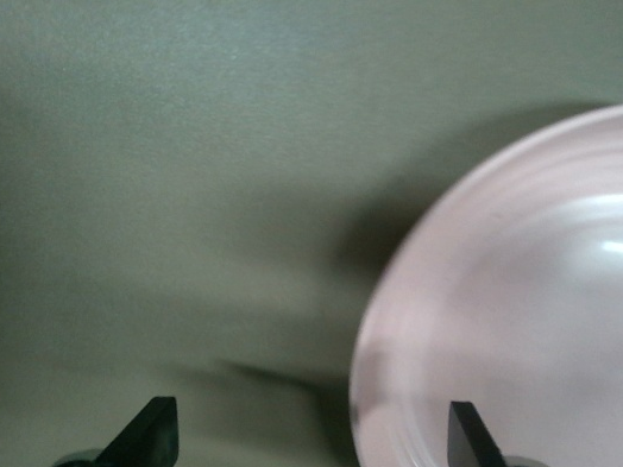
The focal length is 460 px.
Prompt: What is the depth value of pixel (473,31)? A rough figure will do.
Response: approximately 155 millimeters

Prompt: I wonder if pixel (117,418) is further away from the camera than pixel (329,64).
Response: yes

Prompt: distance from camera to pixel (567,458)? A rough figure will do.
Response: approximately 178 millimeters

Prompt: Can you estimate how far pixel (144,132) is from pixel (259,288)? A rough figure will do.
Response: approximately 70 millimeters

